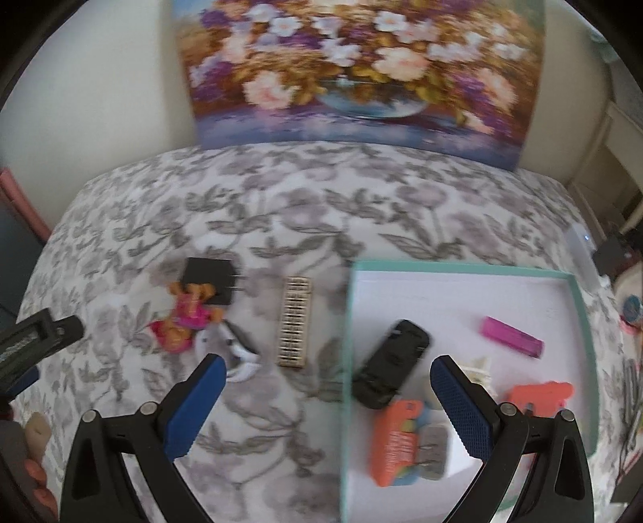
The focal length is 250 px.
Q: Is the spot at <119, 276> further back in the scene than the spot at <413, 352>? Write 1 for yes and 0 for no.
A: 1
